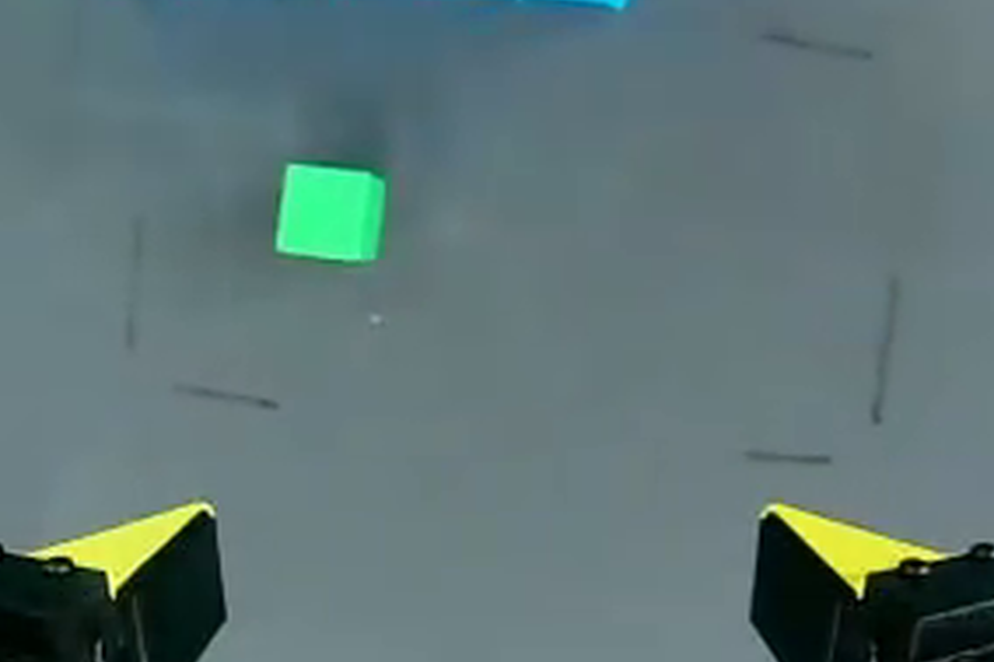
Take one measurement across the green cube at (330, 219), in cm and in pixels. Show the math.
Actual size: about 3.1 cm
Edge pixels: (326, 260), (336, 170)
Size in the image = sqrt((336 - 326)^2 + (260 - 170)^2) = 91 px
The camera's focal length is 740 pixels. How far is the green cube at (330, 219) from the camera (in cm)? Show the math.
Depth = focal length * actual size / size in the image = 740 * 3.1 / 91 = 25.2 cm
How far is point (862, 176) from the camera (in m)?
0.27
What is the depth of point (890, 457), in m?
0.27
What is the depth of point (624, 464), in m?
0.27
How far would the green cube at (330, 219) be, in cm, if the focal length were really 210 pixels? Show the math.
Depth = focal length * actual size / size in the image = 210 * 3.1 / 91 = 7.2 cm
